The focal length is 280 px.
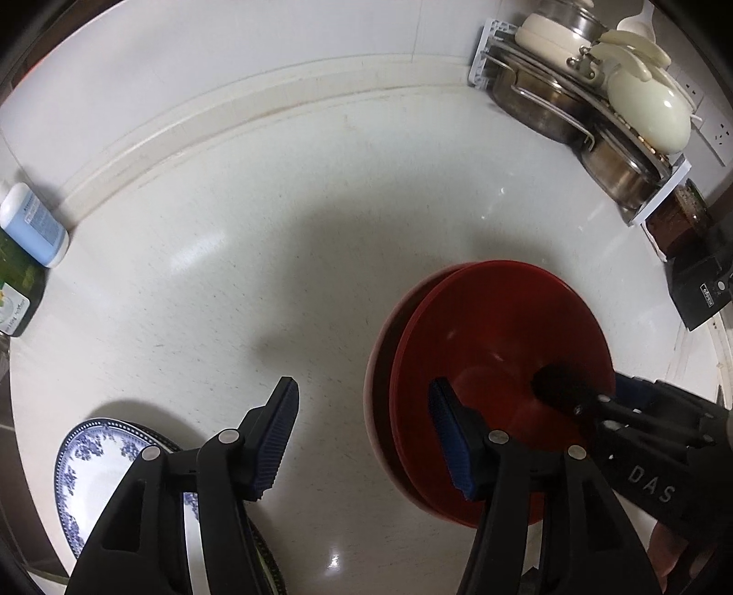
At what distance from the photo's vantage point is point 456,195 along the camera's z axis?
226 mm

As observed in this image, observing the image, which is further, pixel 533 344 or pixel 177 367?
pixel 177 367

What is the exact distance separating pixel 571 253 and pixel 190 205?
0.360 m

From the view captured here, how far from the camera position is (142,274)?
0.587 ft

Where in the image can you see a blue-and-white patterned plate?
(99, 458)

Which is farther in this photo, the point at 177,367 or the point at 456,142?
the point at 456,142

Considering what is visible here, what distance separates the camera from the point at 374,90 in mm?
303

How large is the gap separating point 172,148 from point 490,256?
353 mm

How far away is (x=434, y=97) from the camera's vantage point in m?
0.313

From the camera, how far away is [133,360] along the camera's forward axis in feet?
0.499

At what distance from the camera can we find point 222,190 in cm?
21.5

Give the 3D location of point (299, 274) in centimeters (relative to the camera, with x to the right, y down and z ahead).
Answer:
(-4.3, -2.4, 18.5)

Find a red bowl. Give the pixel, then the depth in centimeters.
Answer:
(495,348), 14.2 centimeters

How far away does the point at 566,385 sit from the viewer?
9.8cm

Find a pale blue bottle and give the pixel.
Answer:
[35, 224]

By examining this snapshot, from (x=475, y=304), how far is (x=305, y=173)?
0.188 meters

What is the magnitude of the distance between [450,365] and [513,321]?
1.59 inches

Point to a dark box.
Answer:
(701, 284)

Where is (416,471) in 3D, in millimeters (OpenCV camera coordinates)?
(19, 58, 88)

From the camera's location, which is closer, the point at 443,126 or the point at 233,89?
the point at 233,89

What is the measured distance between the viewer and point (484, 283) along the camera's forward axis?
11.7cm
